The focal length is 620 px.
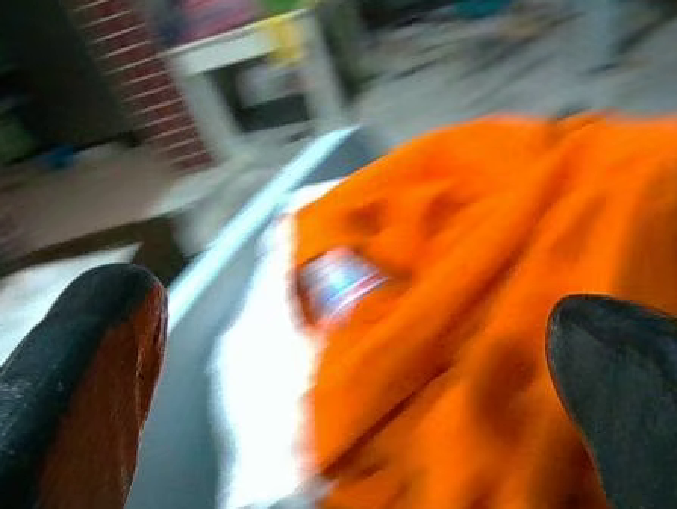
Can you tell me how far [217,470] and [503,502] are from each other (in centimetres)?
26.2

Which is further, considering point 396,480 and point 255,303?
point 255,303

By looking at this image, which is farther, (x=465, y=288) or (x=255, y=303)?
(x=255, y=303)

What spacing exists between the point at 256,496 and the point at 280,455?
2.6 cm

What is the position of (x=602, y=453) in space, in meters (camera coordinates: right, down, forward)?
(0.039, 0.029, 0.090)

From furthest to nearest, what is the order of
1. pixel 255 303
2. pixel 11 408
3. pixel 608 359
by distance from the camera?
pixel 255 303
pixel 608 359
pixel 11 408

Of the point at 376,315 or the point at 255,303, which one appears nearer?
the point at 376,315

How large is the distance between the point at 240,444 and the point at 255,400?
0.03 m

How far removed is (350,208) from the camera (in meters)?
0.36

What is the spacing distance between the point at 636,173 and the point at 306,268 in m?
0.18

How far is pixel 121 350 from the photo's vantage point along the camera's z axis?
0.08m

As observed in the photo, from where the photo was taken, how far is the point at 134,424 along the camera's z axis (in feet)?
0.27

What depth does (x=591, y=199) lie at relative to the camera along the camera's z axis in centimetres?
21.3

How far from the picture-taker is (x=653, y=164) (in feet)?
0.67

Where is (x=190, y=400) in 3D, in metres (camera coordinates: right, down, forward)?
(-0.101, 0.100, 0.410)

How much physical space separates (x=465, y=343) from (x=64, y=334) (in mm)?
208

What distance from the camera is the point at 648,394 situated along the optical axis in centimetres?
7.5

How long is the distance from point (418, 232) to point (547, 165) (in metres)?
0.11

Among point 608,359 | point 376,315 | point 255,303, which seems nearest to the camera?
point 608,359

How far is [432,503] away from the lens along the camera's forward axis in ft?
0.77

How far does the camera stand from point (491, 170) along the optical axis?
1.113 feet

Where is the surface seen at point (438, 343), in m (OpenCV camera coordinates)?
(0.041, 0.037, 0.254)

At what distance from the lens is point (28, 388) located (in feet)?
0.20
